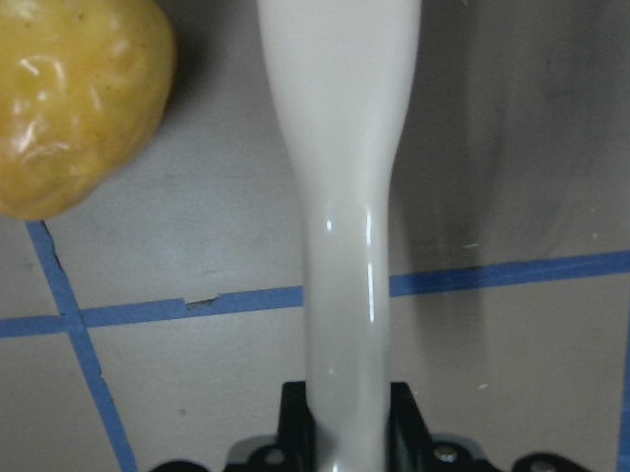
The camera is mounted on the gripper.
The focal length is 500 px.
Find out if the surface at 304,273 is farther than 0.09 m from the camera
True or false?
True
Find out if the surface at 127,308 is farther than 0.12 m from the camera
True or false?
True
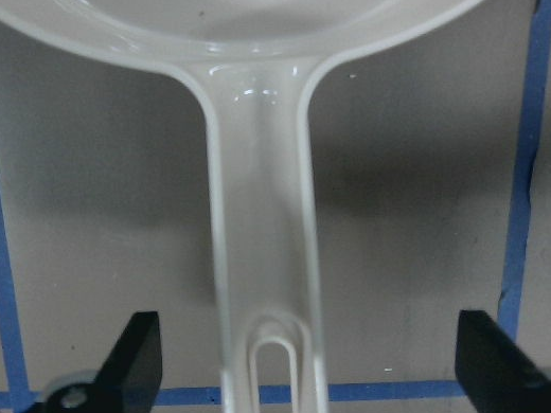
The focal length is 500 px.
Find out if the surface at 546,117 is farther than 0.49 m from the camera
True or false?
False
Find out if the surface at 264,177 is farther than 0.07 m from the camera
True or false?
True
